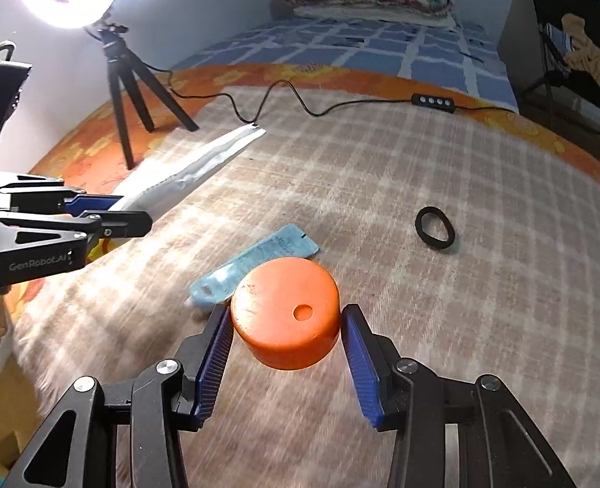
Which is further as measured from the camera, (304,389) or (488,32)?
(488,32)

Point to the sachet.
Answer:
(256,258)

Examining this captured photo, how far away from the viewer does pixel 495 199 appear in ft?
0.794

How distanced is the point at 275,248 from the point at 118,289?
0.151 m

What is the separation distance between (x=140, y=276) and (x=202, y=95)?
39.3 centimetres

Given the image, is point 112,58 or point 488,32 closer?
point 112,58

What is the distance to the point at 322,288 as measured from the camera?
0.115 m

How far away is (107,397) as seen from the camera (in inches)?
2.36

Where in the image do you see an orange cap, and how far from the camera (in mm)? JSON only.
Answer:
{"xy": [286, 312], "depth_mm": 111}

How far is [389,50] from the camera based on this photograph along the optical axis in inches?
23.58

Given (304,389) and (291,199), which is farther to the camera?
(291,199)

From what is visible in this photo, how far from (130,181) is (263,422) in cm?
32.2

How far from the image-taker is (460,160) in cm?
27.8

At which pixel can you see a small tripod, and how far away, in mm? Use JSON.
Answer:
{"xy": [128, 78], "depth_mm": 303}

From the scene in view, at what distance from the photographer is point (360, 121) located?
334mm

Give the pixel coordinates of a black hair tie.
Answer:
(435, 228)

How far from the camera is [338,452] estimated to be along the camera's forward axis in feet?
0.461

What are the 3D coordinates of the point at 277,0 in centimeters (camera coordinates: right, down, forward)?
(-9.0, -112.2, 99.3)

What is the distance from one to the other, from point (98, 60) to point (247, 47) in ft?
1.501

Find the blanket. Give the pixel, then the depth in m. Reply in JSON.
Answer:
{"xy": [435, 324], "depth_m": 0.183}

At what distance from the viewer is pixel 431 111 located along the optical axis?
0.334 metres

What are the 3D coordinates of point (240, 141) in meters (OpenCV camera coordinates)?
(-0.043, -0.075, 0.199)
